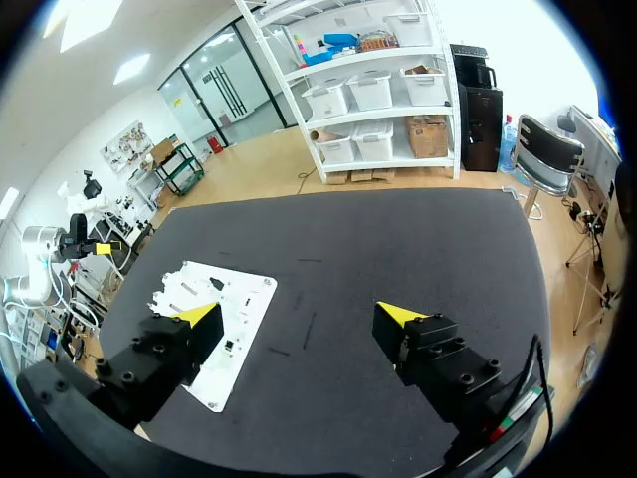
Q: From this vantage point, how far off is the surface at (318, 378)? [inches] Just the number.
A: 9.0
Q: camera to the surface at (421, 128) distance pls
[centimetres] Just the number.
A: 109.0
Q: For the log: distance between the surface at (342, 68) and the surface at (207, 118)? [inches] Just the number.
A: 116.7
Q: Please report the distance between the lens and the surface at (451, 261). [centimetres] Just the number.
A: 26.4
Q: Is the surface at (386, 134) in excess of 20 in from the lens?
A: yes
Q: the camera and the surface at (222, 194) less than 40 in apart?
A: no
